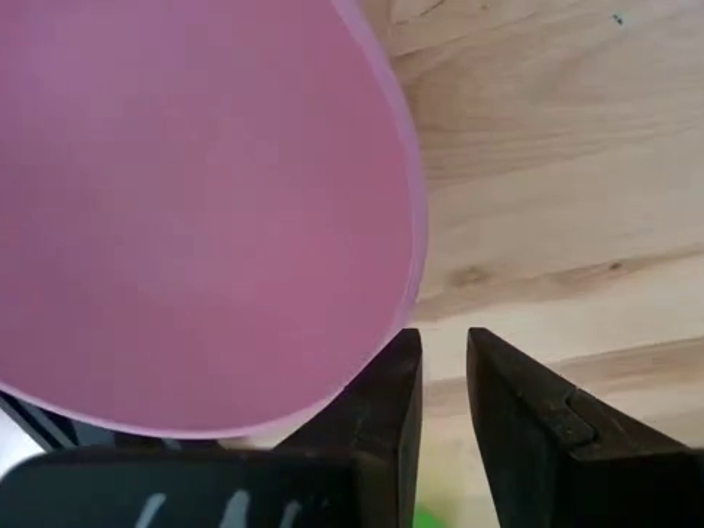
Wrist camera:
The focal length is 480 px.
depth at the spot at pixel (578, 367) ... 7.9 in
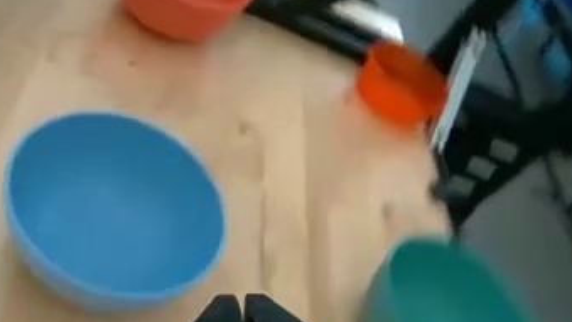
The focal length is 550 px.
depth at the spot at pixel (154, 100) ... 20.8 in
